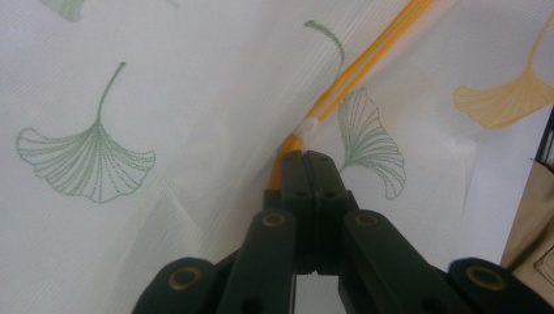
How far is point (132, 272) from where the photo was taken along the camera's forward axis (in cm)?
11.8

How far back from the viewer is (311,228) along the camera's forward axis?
0.08m

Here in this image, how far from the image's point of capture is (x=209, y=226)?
0.422 ft

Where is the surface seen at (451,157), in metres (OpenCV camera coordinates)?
(0.101, 0.000, 0.164)

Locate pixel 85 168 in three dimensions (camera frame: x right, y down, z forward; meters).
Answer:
(-0.083, 0.005, 0.122)

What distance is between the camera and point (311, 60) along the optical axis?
13.9 centimetres

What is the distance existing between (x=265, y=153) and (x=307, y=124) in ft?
0.08

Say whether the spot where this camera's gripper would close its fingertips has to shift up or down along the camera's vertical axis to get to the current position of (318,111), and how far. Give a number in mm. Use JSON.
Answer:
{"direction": "up", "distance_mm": 29}

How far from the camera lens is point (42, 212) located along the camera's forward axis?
11.5 centimetres

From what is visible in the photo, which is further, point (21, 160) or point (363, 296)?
point (21, 160)

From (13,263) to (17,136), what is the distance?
5.1 centimetres

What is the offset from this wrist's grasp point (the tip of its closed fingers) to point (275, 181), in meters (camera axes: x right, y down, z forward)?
(-0.010, 0.003, 0.009)

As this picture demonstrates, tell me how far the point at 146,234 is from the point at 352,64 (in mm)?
128

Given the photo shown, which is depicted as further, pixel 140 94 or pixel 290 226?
pixel 140 94

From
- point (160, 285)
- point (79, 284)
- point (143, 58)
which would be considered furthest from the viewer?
point (143, 58)

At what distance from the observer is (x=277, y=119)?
0.13m

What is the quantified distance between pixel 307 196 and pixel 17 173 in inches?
4.75

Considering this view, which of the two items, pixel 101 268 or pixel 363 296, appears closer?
pixel 363 296

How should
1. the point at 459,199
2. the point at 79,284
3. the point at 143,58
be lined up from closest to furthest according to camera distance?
the point at 79,284 < the point at 143,58 < the point at 459,199

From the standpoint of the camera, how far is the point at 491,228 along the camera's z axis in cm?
16.5

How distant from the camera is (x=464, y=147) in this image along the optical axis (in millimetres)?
167

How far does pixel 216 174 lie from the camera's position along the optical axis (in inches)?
5.20

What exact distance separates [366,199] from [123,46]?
0.14m

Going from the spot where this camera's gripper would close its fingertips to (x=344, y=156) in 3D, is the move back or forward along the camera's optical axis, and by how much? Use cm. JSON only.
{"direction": "forward", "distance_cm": 3.5}

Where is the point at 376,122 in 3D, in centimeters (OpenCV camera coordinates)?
(5.4, -1.9, 15.5)

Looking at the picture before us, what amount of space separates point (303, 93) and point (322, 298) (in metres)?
0.10

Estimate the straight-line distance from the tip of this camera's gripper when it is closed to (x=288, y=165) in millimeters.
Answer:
15
